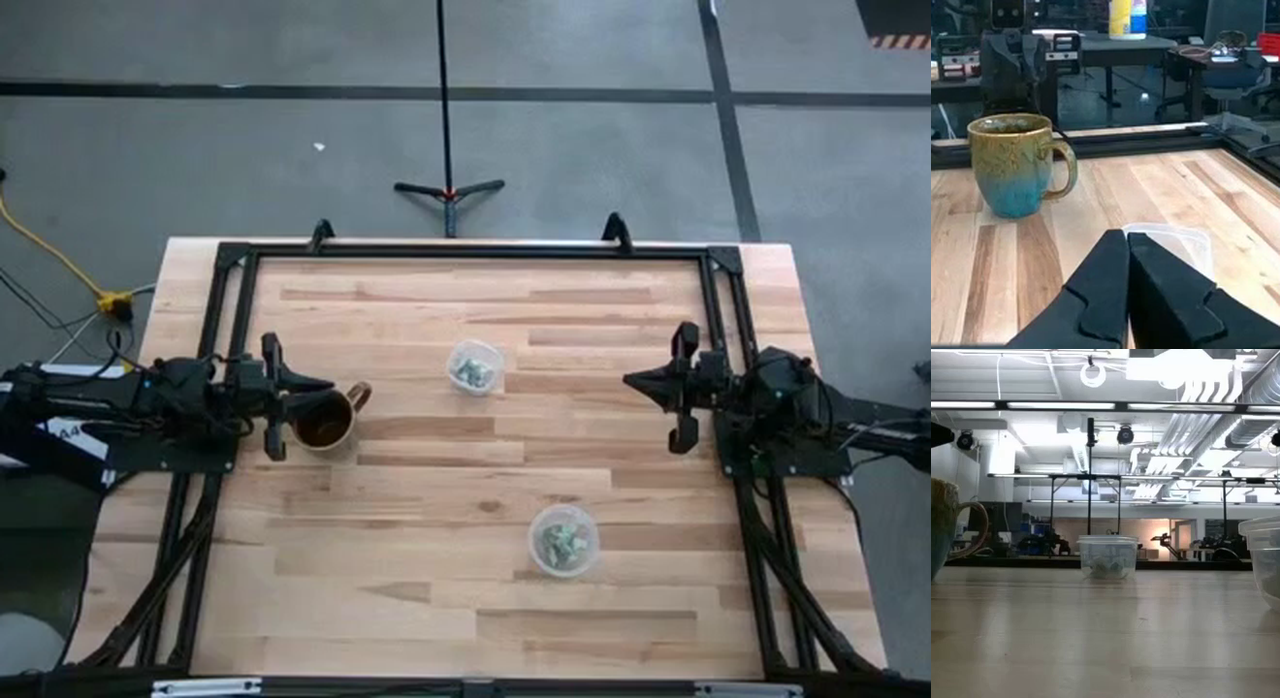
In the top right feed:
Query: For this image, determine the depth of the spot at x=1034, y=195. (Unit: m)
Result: 0.543 m
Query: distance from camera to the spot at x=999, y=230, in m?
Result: 0.528 m
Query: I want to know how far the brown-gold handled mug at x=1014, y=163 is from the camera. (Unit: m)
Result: 0.508 m
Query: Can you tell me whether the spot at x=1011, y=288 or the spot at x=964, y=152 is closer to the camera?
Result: the spot at x=1011, y=288
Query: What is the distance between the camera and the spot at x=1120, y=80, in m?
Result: 3.909 m
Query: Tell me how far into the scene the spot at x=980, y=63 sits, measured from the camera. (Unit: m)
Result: 0.556 m
